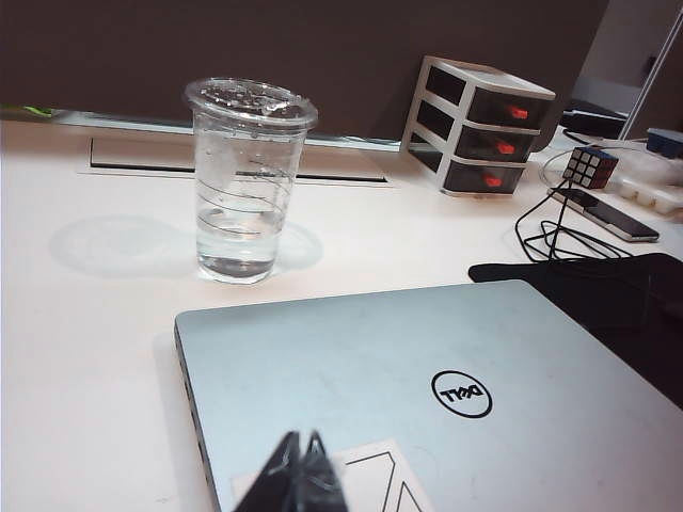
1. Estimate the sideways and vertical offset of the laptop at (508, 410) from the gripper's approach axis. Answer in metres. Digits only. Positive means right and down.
[0.108, 0.155]
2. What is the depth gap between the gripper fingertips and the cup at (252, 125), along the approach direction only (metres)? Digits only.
0.257
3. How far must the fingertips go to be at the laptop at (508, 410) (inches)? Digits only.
9.7
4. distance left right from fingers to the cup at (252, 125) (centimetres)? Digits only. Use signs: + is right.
-5.8
